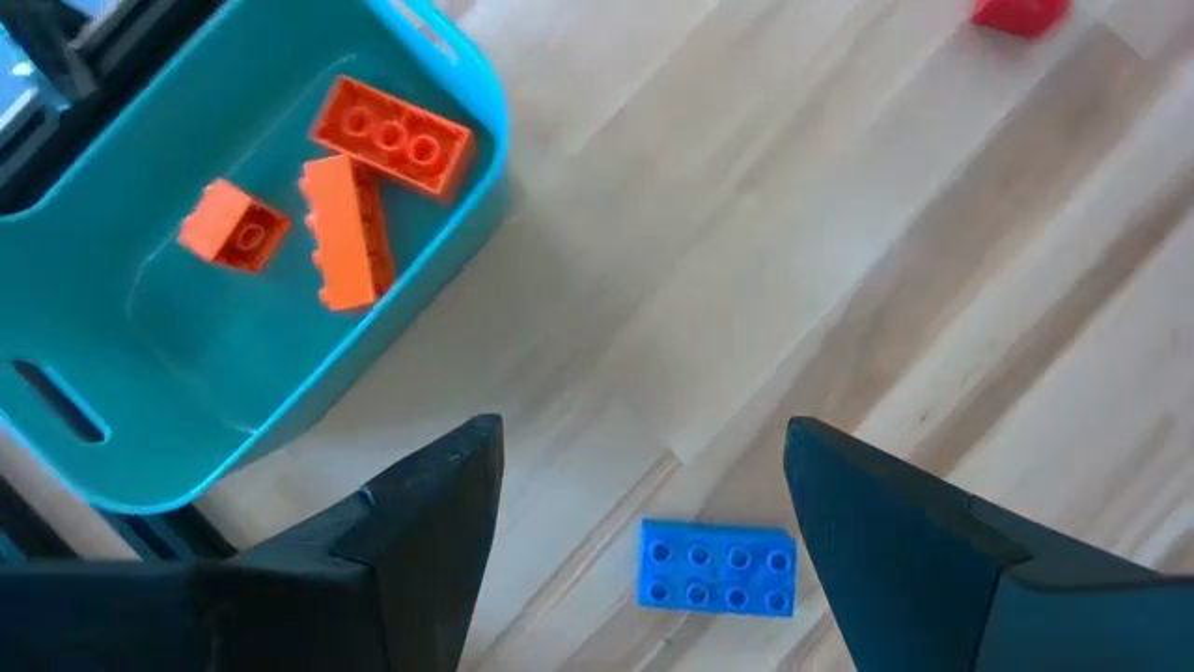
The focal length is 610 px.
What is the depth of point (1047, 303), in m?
0.27
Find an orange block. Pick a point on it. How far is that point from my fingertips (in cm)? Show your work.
Where the fingertips would meet: pixel (657, 447), depth ≈ 11.0 cm
Orange block: pixel (379, 129), depth ≈ 26.8 cm
Ahead = object depth - fingertip depth = 26.8 - 11.0 = 15.8 cm
Right of the fingertips ≈ -10.9 cm
Down from the fingertips ≈ -11.4 cm
Distance = sqrt(ahead^2 + right^2 + down^2) = sqrt(15.8^2 + (-10.9)^2 + (-11.4)^2) = 22.3 cm
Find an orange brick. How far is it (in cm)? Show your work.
Pixel: (234, 230)
Edge pixels: (213, 262), (252, 197)
Size in the image = sqrt((252 - 213)^2 + (262 - 197)^2) = 76 px
Physical size ≈ 3.4 cm
Distance = focal length * physical size / size in the image = 610 * 3.4 / 76 = 27.3 cm
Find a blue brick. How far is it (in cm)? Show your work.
Pixel: (715, 568)
Edge pixels: (640, 563), (796, 574)
Size in the image = sqrt((796 - 640)^2 + (574 - 563)^2) = 156 px
Physical size ≈ 6.7 cm
Distance = focal length * physical size / size in the image = 610 * 6.7 / 156 = 26.2 cm
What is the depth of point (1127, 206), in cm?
27.5
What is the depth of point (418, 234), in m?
0.29
